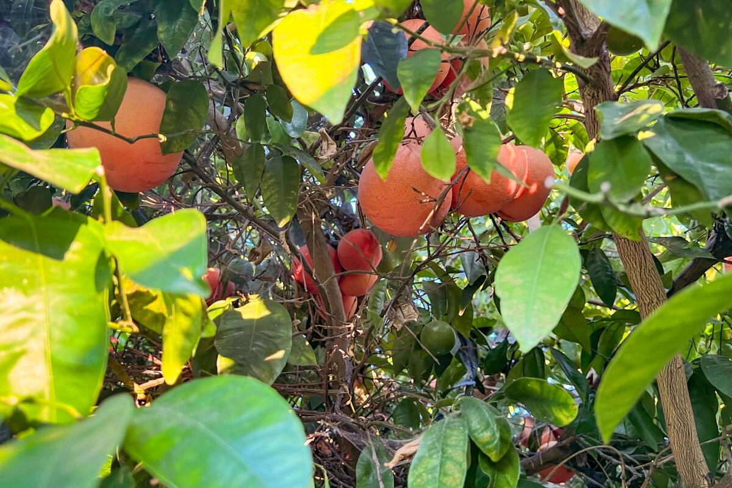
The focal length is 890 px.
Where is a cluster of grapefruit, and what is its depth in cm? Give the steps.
Position in the image: (462, 194)
Edges: (358, 194), (552, 178)
Span in pixels = sqrt((552 - 358)^2 + (194 - 178)^2) = 195 px
True span: about 20.7 cm
Distance = focal length * true span / span in pixels = 890 * 20.7 / 195 = 94.5 cm
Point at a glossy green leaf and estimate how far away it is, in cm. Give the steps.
Position in the image: (538, 283)
Edges: (522, 349), (556, 226)
Span in pixels = sqrt((556 - 522)^2 + (349 - 226)^2) = 128 px
True span: about 8.7 cm
Distance = focal length * true span / span in pixels = 890 * 8.7 / 128 = 60.5 cm
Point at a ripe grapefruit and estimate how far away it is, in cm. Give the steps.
Position in the image: (139, 154)
Edges: (129, 190), (135, 79)
Span in pixels = sqrt((135 - 129)^2 + (190 - 79)^2) = 111 px
True span: about 11.9 cm
Distance = focal length * true span / span in pixels = 890 * 11.9 / 111 = 95.4 cm
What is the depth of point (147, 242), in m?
0.564
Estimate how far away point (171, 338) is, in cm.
66.4
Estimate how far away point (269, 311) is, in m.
0.867
